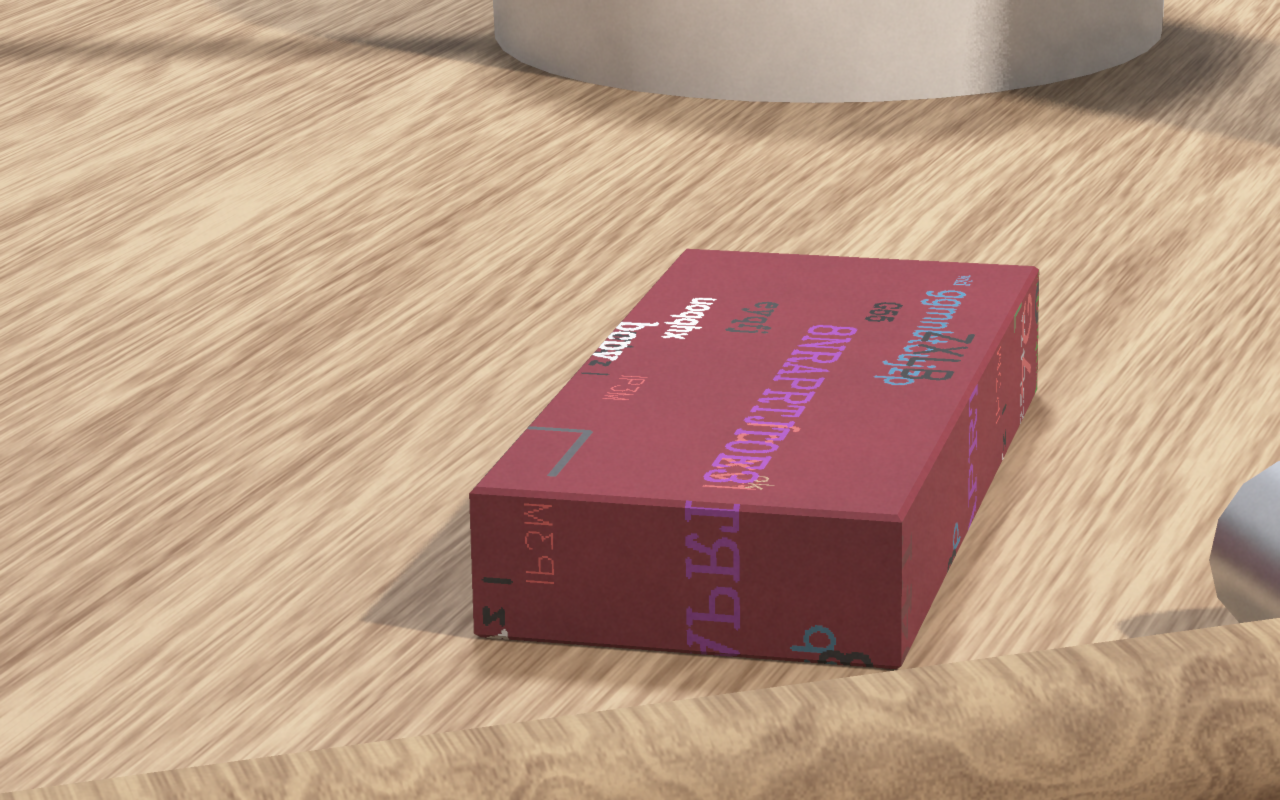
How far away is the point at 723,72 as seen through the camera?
84.7 centimetres

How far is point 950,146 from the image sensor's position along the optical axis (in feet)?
2.637

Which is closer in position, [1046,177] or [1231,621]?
[1231,621]

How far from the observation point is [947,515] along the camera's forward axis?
549 millimetres

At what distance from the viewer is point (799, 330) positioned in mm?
595

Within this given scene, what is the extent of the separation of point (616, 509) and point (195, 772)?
110 millimetres

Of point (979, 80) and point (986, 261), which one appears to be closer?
point (986, 261)

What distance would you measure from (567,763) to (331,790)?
28 mm

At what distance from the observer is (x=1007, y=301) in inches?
23.97

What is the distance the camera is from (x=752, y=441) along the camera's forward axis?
54.2 cm

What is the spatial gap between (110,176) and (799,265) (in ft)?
0.701

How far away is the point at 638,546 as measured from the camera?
0.521 meters

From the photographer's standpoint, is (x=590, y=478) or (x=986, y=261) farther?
(x=986, y=261)

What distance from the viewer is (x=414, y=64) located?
0.890 metres

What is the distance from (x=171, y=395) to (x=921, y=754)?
23.8cm

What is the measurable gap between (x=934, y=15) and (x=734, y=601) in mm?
345

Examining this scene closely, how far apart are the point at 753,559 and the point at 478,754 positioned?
97 mm

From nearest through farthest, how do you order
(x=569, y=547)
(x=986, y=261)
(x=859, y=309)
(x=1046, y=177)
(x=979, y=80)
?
(x=569, y=547), (x=859, y=309), (x=986, y=261), (x=1046, y=177), (x=979, y=80)

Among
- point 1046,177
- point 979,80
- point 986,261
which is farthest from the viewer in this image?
point 979,80

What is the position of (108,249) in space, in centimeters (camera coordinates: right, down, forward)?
(-10.5, -3.0, 73.6)

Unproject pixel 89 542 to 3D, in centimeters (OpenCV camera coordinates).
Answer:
(-8.5, 2.2, 57.3)

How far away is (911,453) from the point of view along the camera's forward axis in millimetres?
536

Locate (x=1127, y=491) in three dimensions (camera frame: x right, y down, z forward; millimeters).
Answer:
(77, 14, 588)
